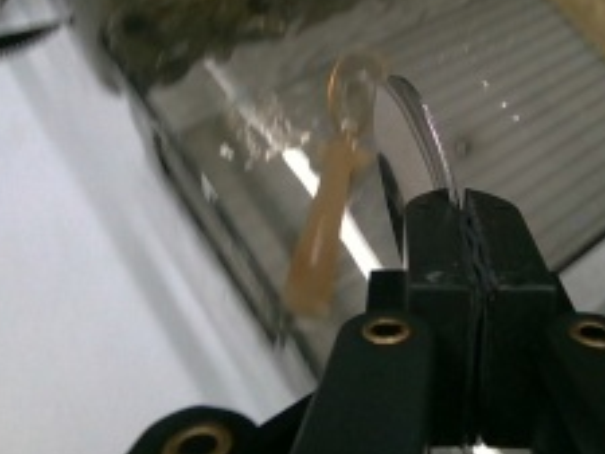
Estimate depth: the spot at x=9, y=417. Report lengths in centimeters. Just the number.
22.6
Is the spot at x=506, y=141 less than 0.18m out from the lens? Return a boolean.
False
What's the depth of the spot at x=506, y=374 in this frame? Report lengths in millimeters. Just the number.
73
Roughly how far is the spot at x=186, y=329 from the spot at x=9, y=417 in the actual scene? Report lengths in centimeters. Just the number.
6.4
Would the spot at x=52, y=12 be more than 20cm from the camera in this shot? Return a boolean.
True
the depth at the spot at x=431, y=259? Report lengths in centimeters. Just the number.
8.0
